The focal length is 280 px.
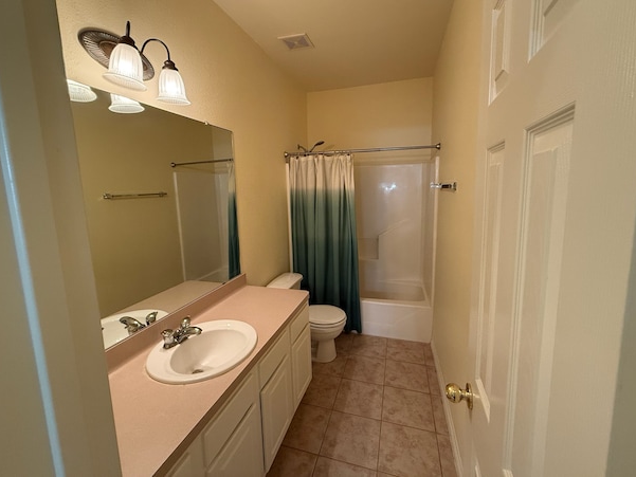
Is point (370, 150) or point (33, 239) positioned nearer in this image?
point (33, 239)

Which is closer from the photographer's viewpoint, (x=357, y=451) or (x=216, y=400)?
(x=216, y=400)

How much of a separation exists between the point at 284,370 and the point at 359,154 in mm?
2481

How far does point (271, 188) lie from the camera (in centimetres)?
240

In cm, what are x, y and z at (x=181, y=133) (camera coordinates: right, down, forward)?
(-72, -55, 146)

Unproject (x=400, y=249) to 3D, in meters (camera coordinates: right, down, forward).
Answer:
(0.98, 0.12, 3.28)

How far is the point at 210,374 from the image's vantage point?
1.02 m

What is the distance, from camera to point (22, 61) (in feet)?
1.00

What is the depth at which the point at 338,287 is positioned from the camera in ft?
8.94

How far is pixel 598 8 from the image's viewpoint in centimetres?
26

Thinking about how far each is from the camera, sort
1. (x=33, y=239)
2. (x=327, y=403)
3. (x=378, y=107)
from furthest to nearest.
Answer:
(x=378, y=107), (x=327, y=403), (x=33, y=239)

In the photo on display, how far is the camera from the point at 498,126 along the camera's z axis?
0.59 metres

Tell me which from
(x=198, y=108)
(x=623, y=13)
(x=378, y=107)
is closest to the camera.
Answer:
(x=623, y=13)

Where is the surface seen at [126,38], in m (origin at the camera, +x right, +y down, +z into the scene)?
(-0.73, -0.76, 1.06)

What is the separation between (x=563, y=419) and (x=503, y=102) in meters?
0.55

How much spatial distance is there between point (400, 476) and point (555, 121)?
5.86ft

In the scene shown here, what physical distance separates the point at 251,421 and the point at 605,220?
133 centimetres

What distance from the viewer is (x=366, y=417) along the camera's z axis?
1830 millimetres

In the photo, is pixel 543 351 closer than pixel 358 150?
Yes

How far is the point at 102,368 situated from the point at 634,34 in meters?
0.69

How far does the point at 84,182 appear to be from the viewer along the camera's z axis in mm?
1029

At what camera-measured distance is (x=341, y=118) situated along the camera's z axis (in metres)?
3.12

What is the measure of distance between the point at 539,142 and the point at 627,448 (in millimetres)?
378
